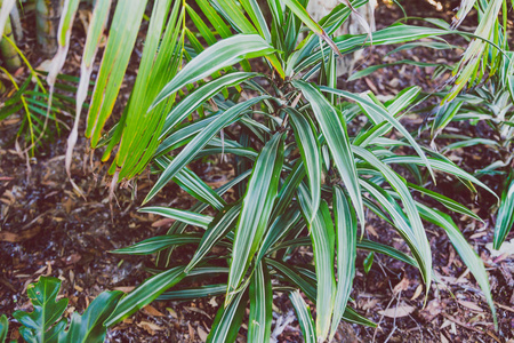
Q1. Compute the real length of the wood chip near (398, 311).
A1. 2.9 inches

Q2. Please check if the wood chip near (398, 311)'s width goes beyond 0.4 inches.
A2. yes

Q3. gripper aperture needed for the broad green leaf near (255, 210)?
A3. 1.5 inches

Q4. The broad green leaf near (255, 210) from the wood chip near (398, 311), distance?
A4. 19.7 inches

